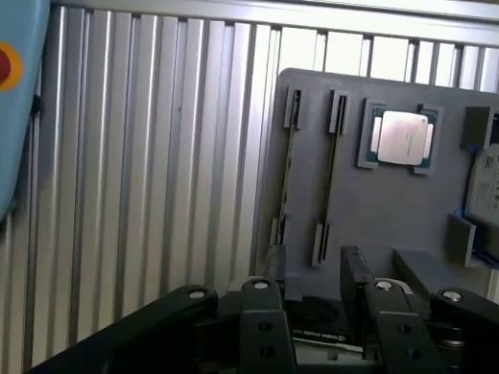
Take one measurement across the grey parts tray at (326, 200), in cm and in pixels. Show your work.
True span ≈ 17.5 cm
Edge pixels: (263, 179), (463, 204)
Span in pixels = sqrt((463 - 263)^2 + (204 - 179)^2) = 202 px
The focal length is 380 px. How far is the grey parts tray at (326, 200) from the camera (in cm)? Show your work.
Depth = focal length * true span / span in pixels = 380 * 17.5 / 202 = 32.9 cm
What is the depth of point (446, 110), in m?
0.32
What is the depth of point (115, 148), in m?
0.33
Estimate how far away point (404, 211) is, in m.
0.33
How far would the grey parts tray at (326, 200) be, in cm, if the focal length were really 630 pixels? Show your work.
Depth = focal length * true span / span in pixels = 630 * 17.5 / 202 = 54.6 cm
